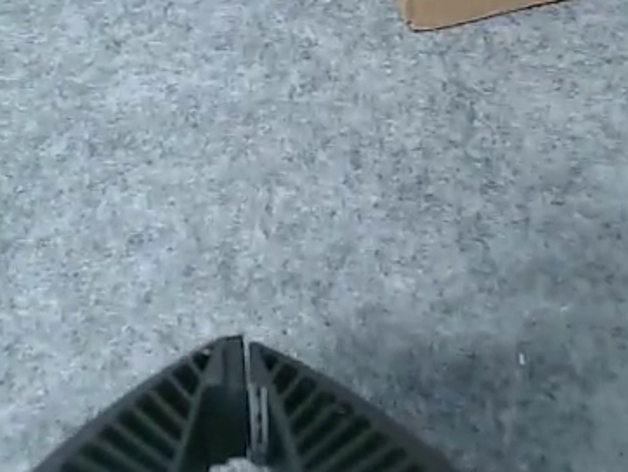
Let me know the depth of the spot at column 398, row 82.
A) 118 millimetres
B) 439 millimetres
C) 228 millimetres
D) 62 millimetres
C) 228 millimetres
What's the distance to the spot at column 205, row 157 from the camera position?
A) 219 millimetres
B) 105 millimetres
A) 219 millimetres
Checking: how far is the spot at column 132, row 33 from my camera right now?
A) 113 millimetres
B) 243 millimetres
B) 243 millimetres
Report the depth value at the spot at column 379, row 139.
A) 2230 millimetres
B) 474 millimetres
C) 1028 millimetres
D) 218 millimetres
D) 218 millimetres
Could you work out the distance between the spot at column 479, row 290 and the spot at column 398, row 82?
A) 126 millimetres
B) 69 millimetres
B) 69 millimetres
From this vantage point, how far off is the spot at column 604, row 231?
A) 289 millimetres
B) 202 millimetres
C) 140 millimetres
B) 202 millimetres
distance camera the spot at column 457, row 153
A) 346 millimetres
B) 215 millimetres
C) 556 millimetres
B) 215 millimetres
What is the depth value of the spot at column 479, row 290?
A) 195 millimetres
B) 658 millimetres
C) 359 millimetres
A) 195 millimetres
